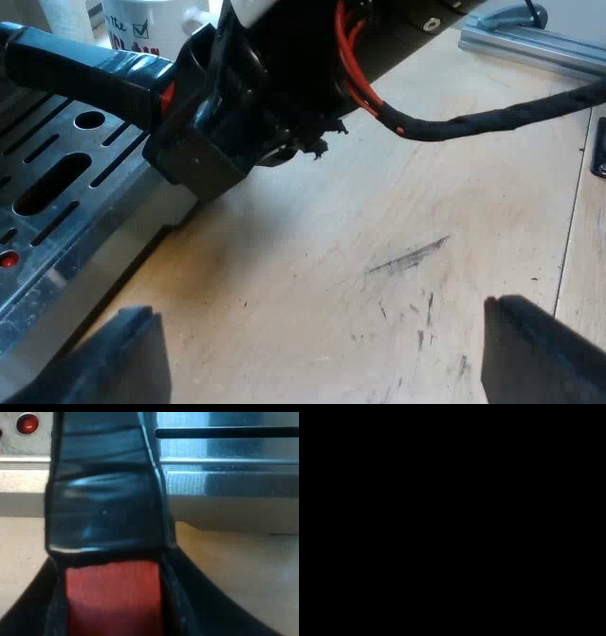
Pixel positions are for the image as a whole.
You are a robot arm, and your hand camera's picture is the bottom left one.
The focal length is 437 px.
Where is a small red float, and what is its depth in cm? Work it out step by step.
Position in the image: (27, 424)
Opposite edges: (16, 423), (38, 423)
Apparent size = 38 - 16 = 22 px
Physical size: about 1.1 cm
Depth = focal length * physical size / apparent size = 437 * 1.1 / 22 = 21.9 cm
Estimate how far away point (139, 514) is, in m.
0.09
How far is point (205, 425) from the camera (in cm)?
19.8
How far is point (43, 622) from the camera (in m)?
0.08
